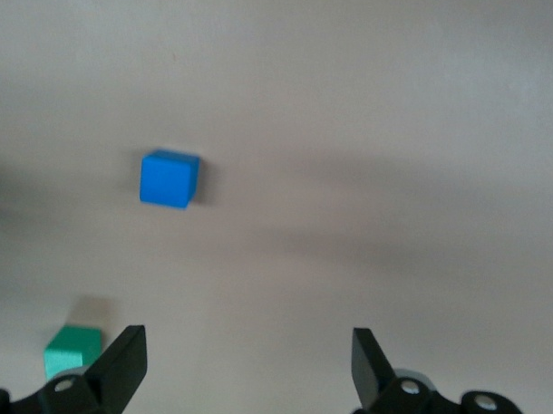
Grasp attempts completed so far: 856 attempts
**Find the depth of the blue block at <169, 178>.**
14.1 inches.

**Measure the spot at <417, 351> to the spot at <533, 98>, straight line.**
14.4 inches.

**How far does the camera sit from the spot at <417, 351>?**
20.2 inches.

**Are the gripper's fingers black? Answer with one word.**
Yes

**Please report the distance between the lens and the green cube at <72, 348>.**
17.6 inches.

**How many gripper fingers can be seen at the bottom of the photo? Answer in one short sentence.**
Two gripper fingers can be seen.

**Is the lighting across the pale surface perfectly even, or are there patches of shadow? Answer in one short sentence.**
The lighting is uneven, with soft patches of shadow on the surface.

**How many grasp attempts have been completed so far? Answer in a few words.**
856 attempts

